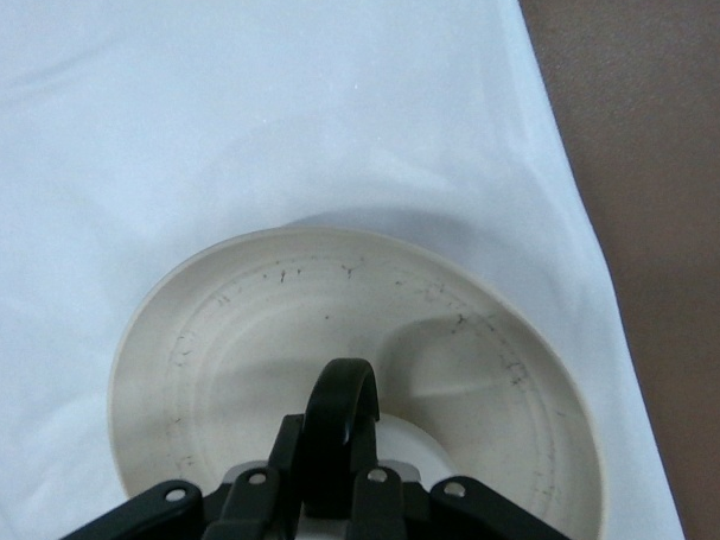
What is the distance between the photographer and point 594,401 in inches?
7.68

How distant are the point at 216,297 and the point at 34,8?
6.32 inches

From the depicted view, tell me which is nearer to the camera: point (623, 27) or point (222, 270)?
point (623, 27)

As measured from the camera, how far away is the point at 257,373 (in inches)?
9.02

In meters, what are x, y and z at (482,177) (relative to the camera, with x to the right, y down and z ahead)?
(0.049, -0.037, 0.185)

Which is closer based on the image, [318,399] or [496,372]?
[318,399]

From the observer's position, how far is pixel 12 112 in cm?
23.3

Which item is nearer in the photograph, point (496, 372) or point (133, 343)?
point (496, 372)

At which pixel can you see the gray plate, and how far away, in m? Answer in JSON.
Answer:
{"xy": [273, 319], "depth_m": 0.219}

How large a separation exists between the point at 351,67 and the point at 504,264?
0.10 m

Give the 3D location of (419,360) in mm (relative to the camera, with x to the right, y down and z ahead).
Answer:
(27, 40, 206)

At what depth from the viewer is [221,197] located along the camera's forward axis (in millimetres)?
216

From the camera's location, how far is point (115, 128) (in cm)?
22.1

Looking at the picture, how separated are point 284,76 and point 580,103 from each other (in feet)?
0.39

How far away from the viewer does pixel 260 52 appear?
0.638 ft

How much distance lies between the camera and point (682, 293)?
0.18 meters

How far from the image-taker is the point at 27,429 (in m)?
0.29
